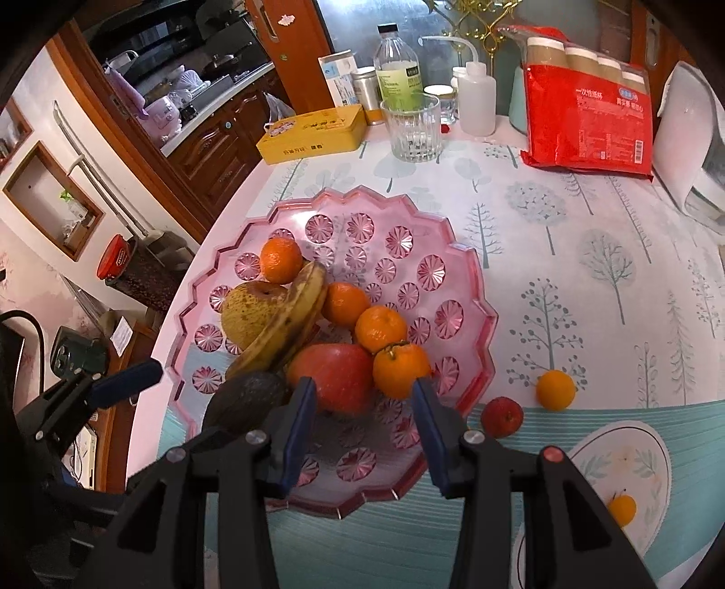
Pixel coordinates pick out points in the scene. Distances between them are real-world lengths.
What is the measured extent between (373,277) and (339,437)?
0.484 feet

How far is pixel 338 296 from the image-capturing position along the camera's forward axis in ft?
0.74

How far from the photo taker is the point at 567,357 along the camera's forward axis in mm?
202

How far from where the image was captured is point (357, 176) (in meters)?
0.37

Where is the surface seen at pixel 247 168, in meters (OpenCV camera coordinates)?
(-0.645, -0.797, 1.290)

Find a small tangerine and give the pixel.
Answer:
(555, 389)

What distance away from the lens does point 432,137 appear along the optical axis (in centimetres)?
32.3

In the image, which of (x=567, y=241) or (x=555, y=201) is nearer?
(x=567, y=241)

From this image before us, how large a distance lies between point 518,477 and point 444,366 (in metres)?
0.12

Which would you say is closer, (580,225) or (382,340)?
(382,340)

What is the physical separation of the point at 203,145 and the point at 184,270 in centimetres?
64.4

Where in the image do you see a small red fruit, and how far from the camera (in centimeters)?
(500, 416), 17.6 centimeters

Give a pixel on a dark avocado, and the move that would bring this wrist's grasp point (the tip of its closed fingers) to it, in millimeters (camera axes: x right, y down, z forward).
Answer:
(247, 399), offset (-76, 19, 31)

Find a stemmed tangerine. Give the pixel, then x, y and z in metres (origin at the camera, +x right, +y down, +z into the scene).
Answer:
(401,369), at (0.025, 0.037, 0.176)

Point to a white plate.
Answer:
[643, 475]

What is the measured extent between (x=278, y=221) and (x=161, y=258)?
49.12 inches

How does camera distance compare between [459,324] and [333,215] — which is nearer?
[459,324]

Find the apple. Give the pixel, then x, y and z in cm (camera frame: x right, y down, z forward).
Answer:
(335, 376), at (-1.9, 4.3, 18.0)

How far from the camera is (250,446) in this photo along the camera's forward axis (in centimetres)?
7.2

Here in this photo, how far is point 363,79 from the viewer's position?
0.35 metres

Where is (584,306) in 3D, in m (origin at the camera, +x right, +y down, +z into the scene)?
(0.224, -0.006, 0.215)

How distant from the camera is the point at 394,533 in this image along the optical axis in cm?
17.3

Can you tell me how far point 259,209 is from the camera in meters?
0.39
